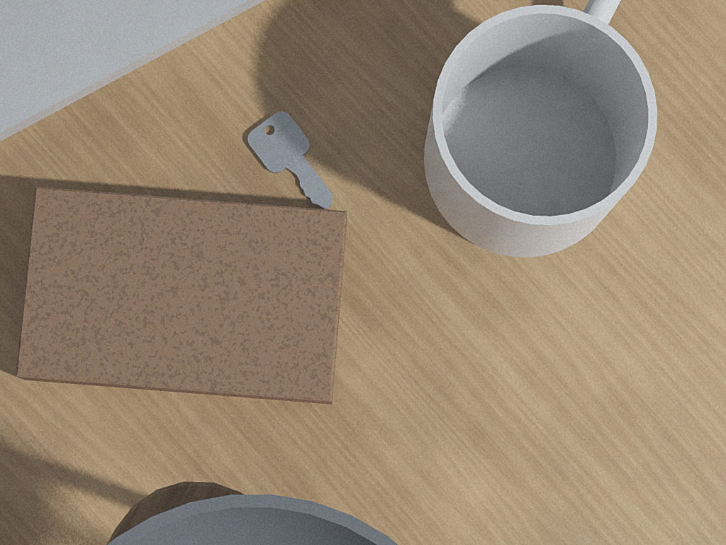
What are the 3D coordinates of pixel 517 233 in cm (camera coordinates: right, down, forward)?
(5.5, -1.4, 62.2)

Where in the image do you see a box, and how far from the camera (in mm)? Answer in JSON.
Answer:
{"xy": [182, 295], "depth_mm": 654}

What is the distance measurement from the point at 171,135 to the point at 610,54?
0.571 feet

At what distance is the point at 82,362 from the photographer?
65.1cm

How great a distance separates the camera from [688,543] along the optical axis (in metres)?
0.66

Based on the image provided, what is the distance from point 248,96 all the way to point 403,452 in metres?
0.15

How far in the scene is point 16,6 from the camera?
67.9 centimetres

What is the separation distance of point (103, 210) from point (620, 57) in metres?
0.20

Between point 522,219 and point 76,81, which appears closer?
point 522,219

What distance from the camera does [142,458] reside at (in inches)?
26.25

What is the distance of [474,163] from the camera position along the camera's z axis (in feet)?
2.22

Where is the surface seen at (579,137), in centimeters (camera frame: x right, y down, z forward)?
(8.3, -5.2, 67.9)

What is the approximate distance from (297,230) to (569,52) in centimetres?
12.0

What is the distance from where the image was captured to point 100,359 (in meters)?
0.65

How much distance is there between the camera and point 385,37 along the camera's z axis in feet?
2.26

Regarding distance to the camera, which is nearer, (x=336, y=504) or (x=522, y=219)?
(x=522, y=219)

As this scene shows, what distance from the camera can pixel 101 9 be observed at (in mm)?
679
